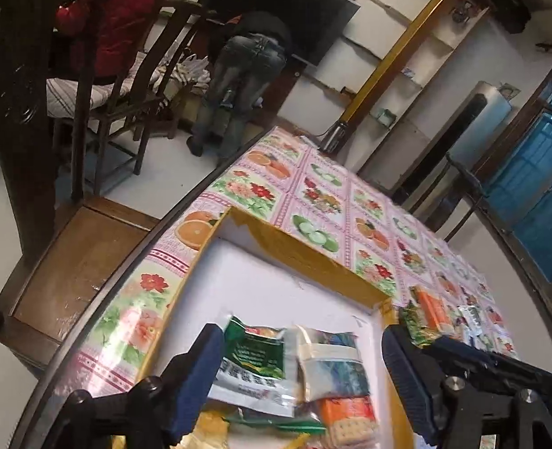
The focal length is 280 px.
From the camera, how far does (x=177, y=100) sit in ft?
5.683

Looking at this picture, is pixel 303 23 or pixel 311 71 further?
pixel 311 71

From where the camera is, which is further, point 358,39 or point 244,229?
point 358,39

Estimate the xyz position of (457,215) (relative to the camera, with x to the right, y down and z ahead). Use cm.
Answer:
(128.1, -9.3, 165.8)

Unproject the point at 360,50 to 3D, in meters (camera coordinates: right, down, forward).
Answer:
(0.658, -1.482, 1.908)

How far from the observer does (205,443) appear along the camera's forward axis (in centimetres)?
11.8

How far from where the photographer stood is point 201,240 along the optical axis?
276 millimetres

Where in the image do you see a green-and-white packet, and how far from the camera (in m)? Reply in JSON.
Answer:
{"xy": [255, 370], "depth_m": 0.166}

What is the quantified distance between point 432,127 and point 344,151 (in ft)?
2.700

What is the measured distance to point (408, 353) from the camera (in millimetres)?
81

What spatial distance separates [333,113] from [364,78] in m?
0.433

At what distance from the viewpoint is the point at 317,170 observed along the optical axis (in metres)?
0.599

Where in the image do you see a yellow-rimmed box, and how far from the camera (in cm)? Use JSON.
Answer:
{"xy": [306, 260], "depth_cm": 29.8}

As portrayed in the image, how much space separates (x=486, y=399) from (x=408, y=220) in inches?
27.54

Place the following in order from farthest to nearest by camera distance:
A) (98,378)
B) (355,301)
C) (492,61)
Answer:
(492,61) > (355,301) > (98,378)

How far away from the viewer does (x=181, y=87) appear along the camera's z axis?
63.43 inches

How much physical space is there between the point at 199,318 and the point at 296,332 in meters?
0.080

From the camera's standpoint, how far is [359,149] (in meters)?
2.303

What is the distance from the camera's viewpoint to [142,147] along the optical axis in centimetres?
136.5

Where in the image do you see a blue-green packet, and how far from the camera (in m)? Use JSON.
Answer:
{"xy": [334, 370], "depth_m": 0.194}
